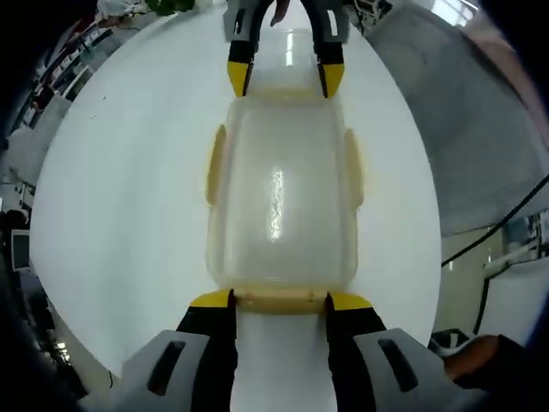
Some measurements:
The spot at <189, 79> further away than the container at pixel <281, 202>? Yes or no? Yes.
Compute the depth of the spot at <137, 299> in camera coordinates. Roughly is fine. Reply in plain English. The spot at <137, 299> appears at a camera distance of 5 inches.
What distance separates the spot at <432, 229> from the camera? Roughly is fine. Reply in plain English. The picture puts the spot at <432, 229> at a depth of 5 inches.
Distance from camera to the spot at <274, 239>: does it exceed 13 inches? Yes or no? No.
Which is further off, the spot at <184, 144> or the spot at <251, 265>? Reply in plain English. Of the spot at <184, 144> and the spot at <251, 265>, the one sitting further away is the spot at <184, 144>.
